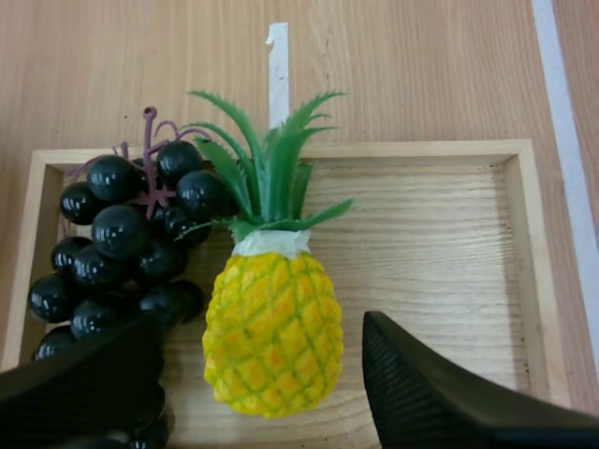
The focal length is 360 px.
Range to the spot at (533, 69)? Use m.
The depth is 0.213 m.
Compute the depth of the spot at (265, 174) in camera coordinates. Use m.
Roughly 0.145 m from the viewpoint.
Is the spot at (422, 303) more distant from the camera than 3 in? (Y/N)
Y.
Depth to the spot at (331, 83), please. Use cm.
Depth: 21.8 cm.
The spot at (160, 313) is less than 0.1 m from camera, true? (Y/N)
N.
